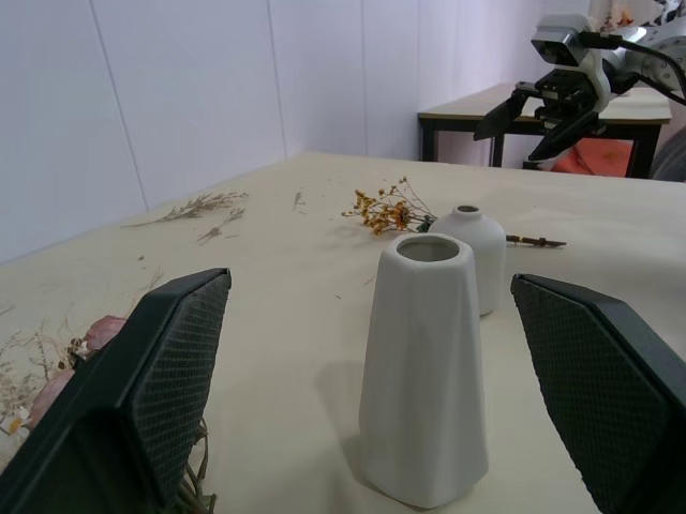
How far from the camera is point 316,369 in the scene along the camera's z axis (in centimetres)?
33.0

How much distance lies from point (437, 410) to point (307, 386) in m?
0.141

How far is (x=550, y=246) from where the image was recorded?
493 millimetres

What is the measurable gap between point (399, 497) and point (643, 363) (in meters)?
0.188

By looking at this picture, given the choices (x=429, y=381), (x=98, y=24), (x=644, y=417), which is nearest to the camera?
(x=644, y=417)

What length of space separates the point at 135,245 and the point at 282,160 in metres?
0.474

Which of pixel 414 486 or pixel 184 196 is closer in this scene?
pixel 414 486

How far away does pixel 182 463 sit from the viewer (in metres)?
0.074

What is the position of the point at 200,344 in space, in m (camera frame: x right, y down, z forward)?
(-0.027, 0.017, 0.083)

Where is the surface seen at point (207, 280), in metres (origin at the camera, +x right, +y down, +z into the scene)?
(-0.029, 0.005, 0.092)

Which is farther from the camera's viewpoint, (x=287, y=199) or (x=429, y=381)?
(x=287, y=199)

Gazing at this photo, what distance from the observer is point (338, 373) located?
1.072 feet

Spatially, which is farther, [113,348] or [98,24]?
[98,24]

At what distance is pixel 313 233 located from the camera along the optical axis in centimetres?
58.4

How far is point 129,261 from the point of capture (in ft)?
1.767

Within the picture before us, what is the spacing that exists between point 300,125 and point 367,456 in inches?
35.28

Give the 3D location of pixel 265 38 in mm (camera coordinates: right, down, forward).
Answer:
(-153, -457, 875)

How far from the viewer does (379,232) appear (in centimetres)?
55.8

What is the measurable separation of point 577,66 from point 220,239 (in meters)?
0.462

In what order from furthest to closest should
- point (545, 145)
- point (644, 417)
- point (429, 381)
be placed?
point (545, 145), point (429, 381), point (644, 417)

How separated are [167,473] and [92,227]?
2.307ft

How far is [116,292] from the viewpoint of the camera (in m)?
0.459

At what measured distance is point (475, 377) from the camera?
7.79 inches
